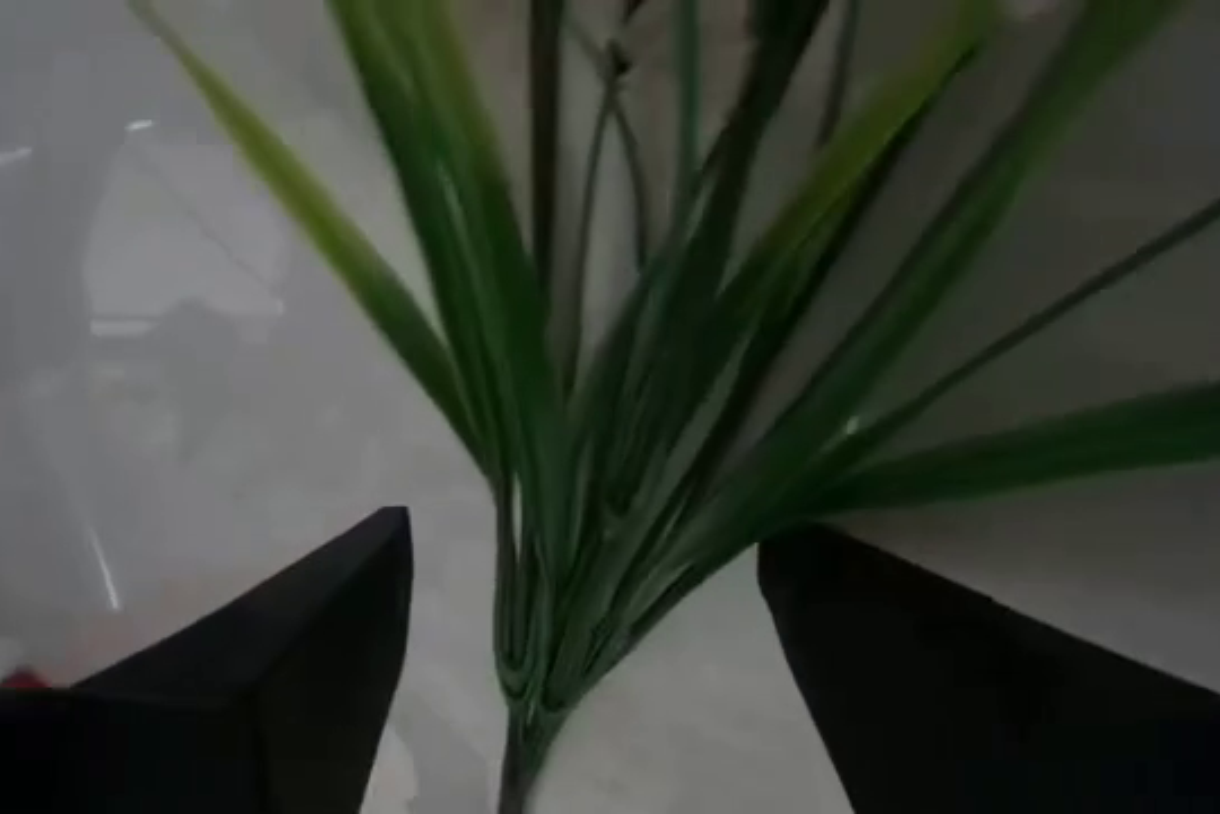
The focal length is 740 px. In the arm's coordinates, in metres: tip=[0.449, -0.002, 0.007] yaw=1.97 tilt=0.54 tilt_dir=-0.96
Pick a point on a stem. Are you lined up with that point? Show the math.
Stem: pixel (545, 498)
Where the gripper would land: (638, 490)
Error right in the picture: about -0.015 m
Error up in the picture: about -0.004 m
Picture right, in the arm's axes = (cos(yaw), sin(yaw)) = (cos(1.97), sin(1.97)) = (-0.389, 0.921)
Picture up, in the arm's axes = (-sin(yaw), cos(yaw)) = (-0.921, -0.389)
Move = error right * picture right + error up * picture up = -0.015 * (-0.389, 0.921) + (-0.004) * (-0.921, -0.389) = (0.010, -0.012) m
New position = tip + move = (0.449, -0.002) + (0.010, -0.012) = (0.459, -0.014) m
Distance to move = sqrt(0.010^2 + (-0.012)^2) = 0.016 m
Lined up (within 0.02 m)? 0.016 < 0.02, so yes
